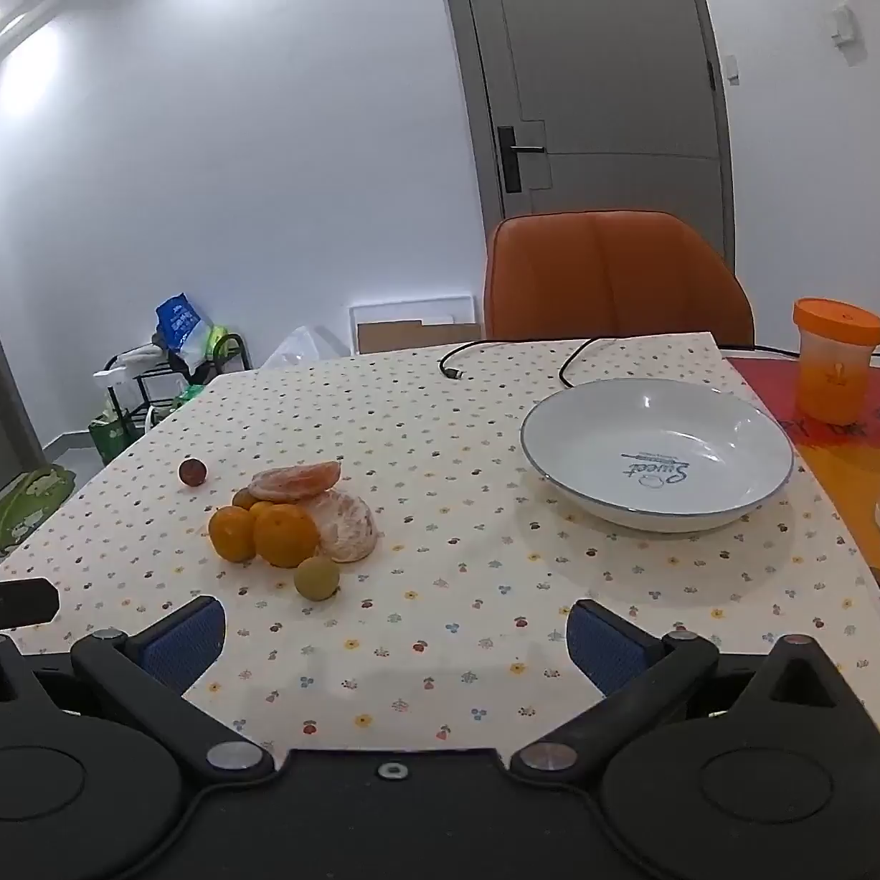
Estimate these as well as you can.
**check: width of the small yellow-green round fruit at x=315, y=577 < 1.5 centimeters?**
No.

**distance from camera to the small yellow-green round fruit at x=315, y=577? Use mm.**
315 millimeters.

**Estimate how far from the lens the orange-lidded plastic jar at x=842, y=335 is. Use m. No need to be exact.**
0.35 meters.

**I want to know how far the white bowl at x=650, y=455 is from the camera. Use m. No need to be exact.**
0.39 meters.

